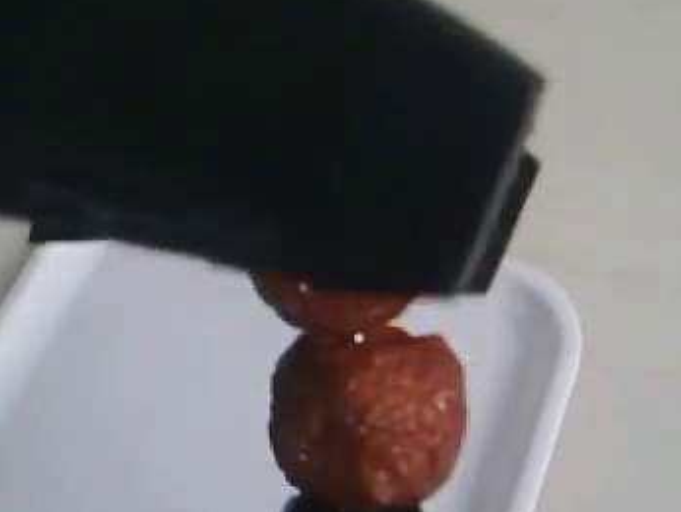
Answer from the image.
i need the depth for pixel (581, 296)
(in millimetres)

approx. 307 mm

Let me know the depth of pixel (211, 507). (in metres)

approx. 0.291 m

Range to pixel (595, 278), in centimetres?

approx. 30.9 cm

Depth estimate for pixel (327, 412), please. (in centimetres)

approx. 9.9 cm

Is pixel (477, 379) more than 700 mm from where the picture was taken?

no

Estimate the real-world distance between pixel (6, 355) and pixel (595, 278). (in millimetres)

approx. 198 mm

